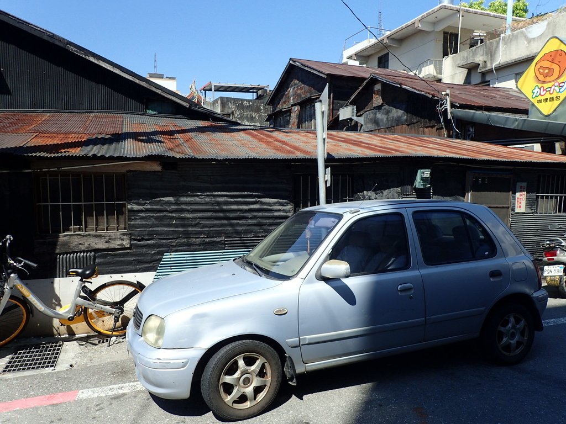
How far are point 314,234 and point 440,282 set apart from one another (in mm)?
1279

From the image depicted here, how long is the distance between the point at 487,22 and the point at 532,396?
99.4 ft

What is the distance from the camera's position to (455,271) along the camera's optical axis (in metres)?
3.95

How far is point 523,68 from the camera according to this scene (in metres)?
20.2

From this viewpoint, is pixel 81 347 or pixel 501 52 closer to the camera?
pixel 81 347

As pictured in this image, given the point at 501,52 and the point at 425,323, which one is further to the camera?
the point at 501,52

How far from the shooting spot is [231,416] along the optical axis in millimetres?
3277

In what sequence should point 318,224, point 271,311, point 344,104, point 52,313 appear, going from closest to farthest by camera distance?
point 271,311 < point 318,224 < point 52,313 < point 344,104

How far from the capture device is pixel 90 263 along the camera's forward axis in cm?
591

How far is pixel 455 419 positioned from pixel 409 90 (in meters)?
11.9

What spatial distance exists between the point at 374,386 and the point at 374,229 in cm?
149

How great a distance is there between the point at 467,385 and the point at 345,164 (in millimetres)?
4546

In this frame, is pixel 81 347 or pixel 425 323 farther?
pixel 81 347

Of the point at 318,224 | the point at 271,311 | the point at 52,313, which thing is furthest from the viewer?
the point at 52,313

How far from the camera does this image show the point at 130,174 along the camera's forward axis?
19.9 ft

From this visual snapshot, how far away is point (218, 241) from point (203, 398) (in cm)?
325

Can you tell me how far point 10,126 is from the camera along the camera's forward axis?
7.15m

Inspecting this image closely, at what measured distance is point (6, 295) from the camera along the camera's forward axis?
483 centimetres

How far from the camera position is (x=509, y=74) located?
20891 mm

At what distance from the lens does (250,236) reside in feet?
22.4

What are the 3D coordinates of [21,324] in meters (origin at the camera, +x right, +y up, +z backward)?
(-3.35, -1.44, -5.19)

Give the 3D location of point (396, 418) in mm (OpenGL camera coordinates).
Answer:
(925, -1685, -3295)

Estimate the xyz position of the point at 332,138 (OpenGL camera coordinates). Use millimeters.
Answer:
(1142, 1691, -9344)
